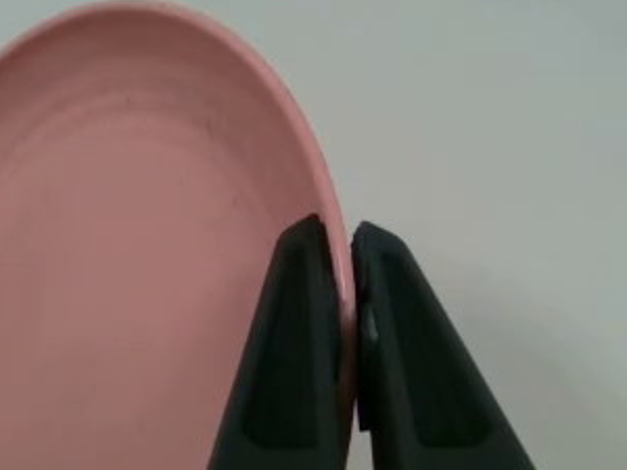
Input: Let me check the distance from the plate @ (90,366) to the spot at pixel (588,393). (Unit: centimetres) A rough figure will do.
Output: Just about 18 centimetres.
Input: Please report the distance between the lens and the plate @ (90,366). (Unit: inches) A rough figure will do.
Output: Estimated at 6 inches.
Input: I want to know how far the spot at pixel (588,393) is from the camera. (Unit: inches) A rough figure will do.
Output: It's roughly 10 inches from the lens.
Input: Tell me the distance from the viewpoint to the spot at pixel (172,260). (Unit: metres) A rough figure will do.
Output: The depth is 0.15 metres.
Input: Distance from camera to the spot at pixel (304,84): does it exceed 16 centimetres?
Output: Yes.
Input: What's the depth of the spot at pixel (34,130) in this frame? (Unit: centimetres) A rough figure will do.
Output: The depth is 18 centimetres.
